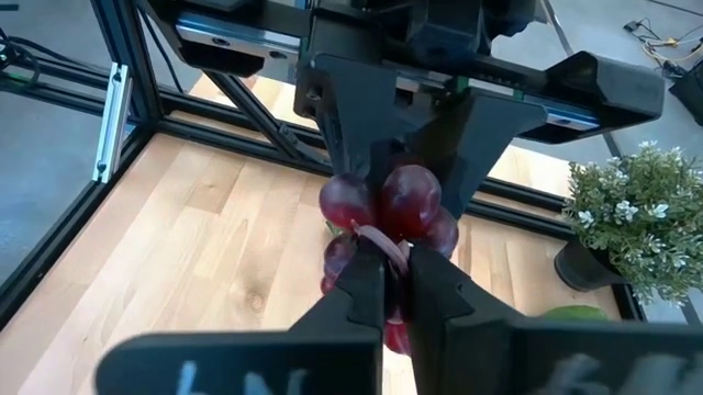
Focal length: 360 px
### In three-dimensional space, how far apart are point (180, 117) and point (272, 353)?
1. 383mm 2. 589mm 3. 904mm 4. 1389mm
2

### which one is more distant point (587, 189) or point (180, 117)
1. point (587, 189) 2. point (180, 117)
2

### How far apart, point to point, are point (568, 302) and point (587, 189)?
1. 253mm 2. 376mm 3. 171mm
3

